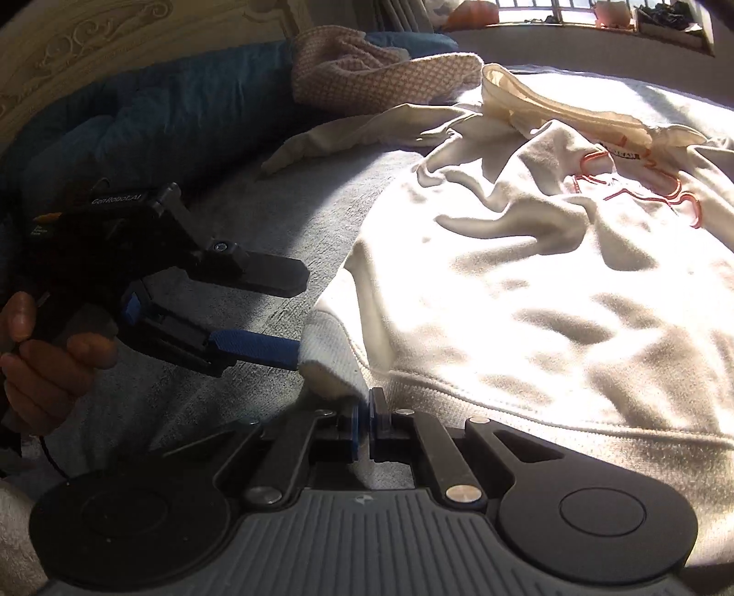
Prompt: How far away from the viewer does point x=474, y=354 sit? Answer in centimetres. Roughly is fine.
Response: It's 17 centimetres away.

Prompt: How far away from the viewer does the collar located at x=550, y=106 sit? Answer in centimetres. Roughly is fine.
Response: It's 30 centimetres away.

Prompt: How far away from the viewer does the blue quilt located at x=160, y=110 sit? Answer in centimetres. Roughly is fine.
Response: It's 51 centimetres away.

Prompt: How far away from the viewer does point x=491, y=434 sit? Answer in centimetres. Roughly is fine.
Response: It's 8 centimetres away.

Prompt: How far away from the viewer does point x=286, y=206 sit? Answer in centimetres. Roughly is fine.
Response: It's 40 centimetres away.

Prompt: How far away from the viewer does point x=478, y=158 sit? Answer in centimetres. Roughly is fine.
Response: It's 34 centimetres away.

